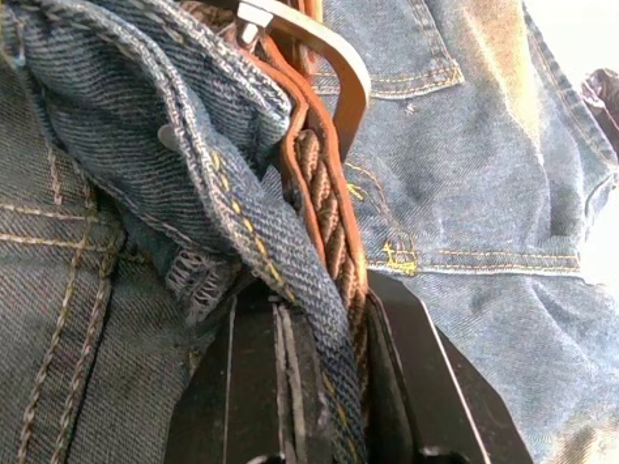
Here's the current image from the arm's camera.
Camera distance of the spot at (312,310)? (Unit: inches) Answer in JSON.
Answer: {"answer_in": 2.8}
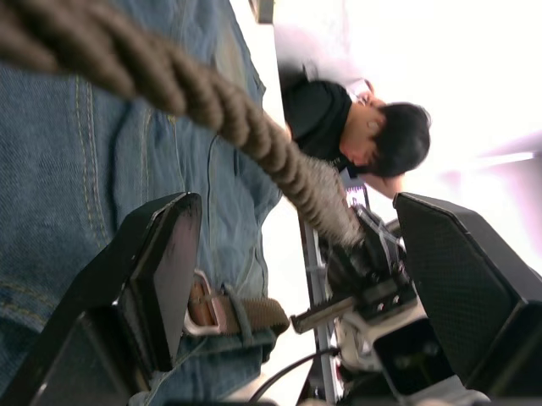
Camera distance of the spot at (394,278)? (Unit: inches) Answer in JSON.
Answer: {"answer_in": 7.5}
